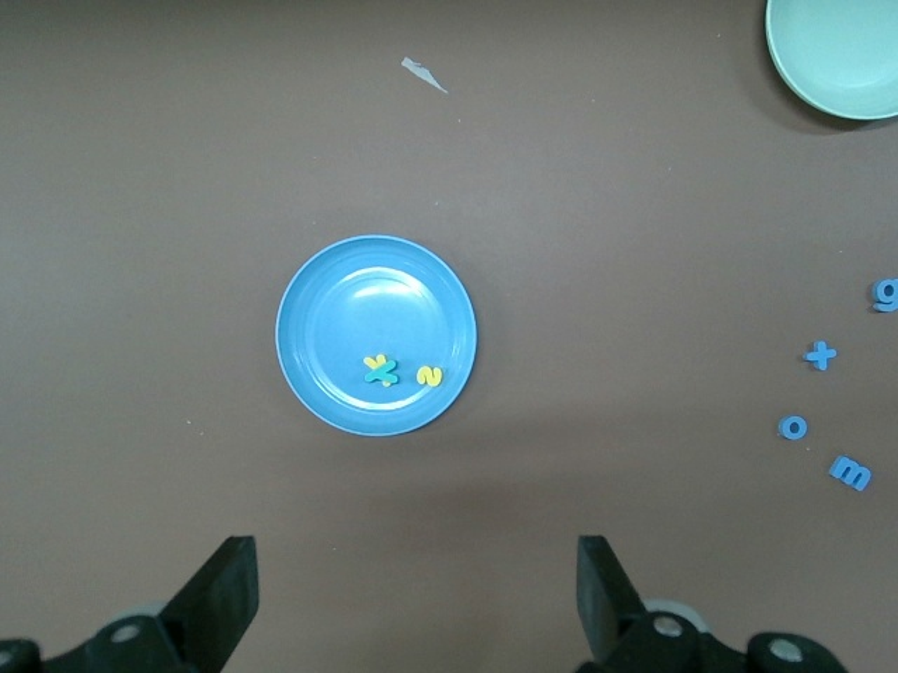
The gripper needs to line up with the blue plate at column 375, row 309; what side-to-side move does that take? Measured left/right from the fingertips, the blue plate at column 375, row 309 sits 69 mm left.
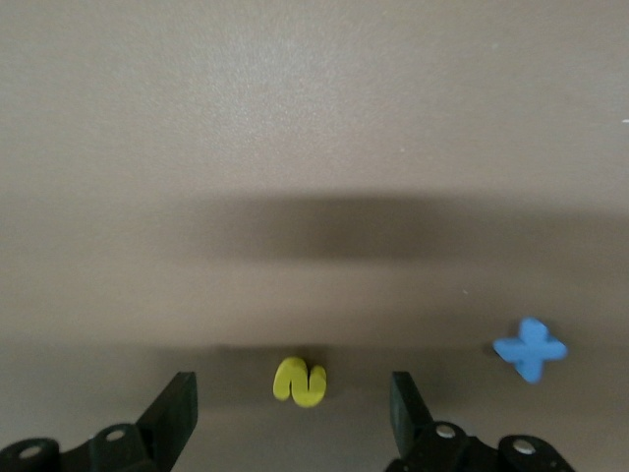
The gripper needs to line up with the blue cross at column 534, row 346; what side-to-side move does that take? Measured left/right from the fingertips, the blue cross at column 534, row 346 sits 110 mm right.
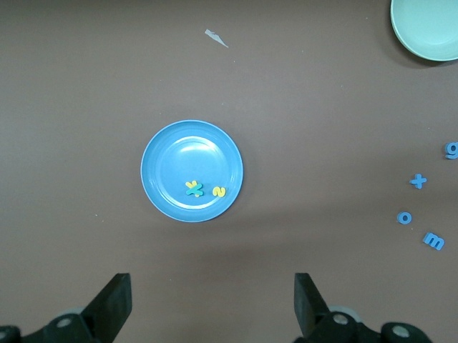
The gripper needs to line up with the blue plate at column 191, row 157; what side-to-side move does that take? Measured left/right from the fingertips, the blue plate at column 191, row 157 sits 69 mm left.
